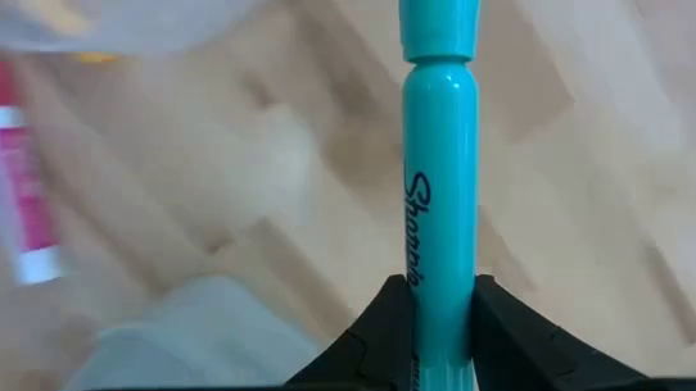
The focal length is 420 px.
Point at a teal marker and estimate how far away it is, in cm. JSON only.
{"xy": [437, 244], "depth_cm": 8.9}
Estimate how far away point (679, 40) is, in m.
0.224
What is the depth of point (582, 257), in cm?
25.3
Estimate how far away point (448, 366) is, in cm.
9.4
